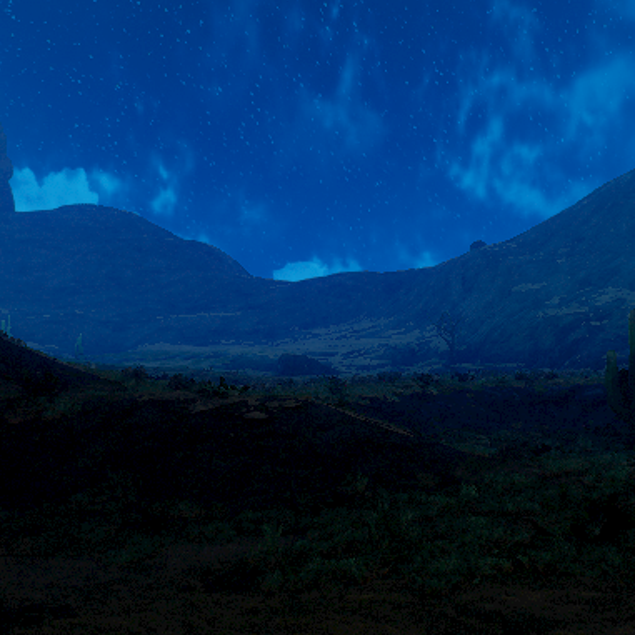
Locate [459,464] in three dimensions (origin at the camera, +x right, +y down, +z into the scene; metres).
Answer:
(3.06, 3.21, 11.11)

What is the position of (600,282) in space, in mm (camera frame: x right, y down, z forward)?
(33561, -3698, 63534)

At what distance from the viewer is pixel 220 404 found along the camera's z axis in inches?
409

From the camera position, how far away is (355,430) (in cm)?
1037

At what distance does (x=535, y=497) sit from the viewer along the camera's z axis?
25.4ft

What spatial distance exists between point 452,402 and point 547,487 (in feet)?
46.7

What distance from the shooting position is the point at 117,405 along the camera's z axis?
33.0 ft

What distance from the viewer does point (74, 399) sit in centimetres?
1077

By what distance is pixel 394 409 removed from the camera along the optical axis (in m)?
20.7

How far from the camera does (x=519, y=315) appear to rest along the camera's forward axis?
6183 cm

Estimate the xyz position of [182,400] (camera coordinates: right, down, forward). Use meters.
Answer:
(-2.64, 1.70, 10.38)

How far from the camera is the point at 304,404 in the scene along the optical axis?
1091cm

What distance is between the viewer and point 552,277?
70371mm
